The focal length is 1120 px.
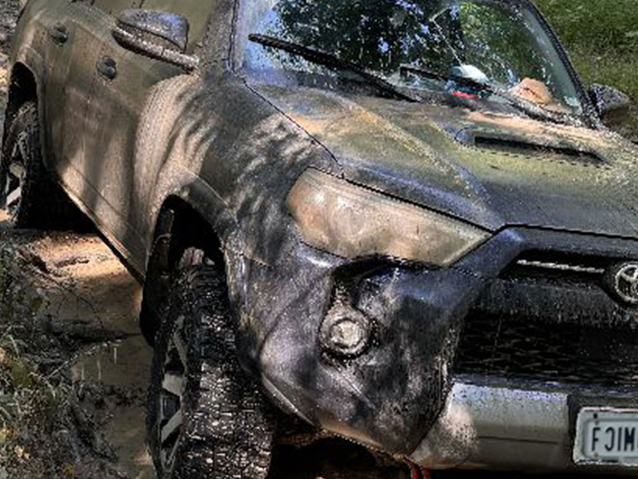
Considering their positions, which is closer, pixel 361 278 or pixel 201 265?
pixel 361 278

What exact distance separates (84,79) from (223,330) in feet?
7.49

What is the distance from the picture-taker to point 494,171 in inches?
143

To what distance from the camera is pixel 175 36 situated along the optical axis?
178 inches

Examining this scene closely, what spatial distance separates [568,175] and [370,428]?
1.14 metres

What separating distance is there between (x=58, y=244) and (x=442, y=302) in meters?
3.88

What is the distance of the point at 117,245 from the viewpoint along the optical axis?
5122 mm

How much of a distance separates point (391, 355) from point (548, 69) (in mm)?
2329

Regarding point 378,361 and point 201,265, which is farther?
point 201,265

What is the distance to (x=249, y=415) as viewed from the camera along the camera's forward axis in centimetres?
367

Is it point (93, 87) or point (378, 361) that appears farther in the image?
point (93, 87)

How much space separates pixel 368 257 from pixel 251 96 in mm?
1107

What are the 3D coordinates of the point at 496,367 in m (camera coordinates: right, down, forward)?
(0.54, 0.39, 3.36)

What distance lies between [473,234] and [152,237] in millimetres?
1640

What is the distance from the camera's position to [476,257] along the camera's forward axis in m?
3.26

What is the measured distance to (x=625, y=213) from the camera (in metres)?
3.54

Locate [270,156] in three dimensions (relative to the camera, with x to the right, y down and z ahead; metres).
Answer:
(-0.16, -0.28, 3.79)

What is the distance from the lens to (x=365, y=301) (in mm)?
3338

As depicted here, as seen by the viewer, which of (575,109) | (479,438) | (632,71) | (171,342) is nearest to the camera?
(479,438)

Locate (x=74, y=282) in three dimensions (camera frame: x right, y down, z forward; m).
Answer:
(-1.30, 0.23, 6.10)

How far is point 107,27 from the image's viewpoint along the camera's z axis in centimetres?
563

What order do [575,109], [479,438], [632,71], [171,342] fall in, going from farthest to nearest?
1. [632,71]
2. [575,109]
3. [171,342]
4. [479,438]

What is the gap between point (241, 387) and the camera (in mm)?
3677
